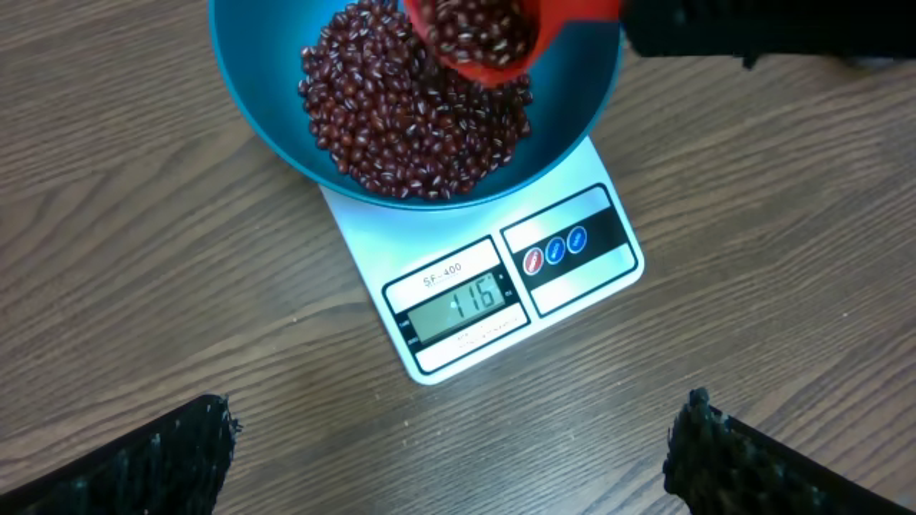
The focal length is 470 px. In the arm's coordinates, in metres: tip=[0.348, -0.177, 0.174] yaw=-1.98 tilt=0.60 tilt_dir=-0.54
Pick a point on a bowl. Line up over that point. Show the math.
Bowl: at (258, 86)
Where the gripper would land: (431, 360)
Error right in the picture ≈ -0.079 m
Error up in the picture ≈ 0.121 m
Picture right, in the arm's axes = (cos(yaw), sin(yaw)) = (cos(-1.98), sin(-1.98)) = (-0.398, -0.917)
Picture up, in the arm's axes = (-sin(yaw), cos(yaw)) = (0.917, -0.398)
Move = error right * picture right + error up * picture up = -0.079 * (-0.398, -0.917) + 0.121 * (0.917, -0.398) = (0.142, 0.024) m
Target = tip + move = (0.348, -0.177) + (0.142, 0.024) = (0.490, -0.153) m
Length of the move = sqrt(0.142^2 + 0.024^2) = 0.144 m
Lined up to begin with (within 0.02 m)? 0.144 >= 0.02, so no
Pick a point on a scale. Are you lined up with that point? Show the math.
Scale: at (574, 292)
Where the gripper would land: (431, 360)
Error right in the picture ≈ 0.081 m
Error up in the picture ≈ 0.039 m
Picture right, in the arm's axes = (cos(yaw), sin(yaw)) = (cos(-1.98), sin(-1.98)) = (-0.398, -0.917)
Picture up, in the arm's axes = (-sin(yaw), cos(yaw)) = (0.917, -0.398)
Move = error right * picture right + error up * picture up = 0.081 * (-0.398, -0.917) + 0.039 * (0.917, -0.398) = (0.004, -0.090) m
Target = tip + move = (0.348, -0.177) + (0.004, -0.090) = (0.352, -0.267) m
Length of the move = sqrt(0.004^2 + (-0.090)^2) = 0.090 m
Lined up (within 0.02 m)? 0.090 >= 0.02, so no
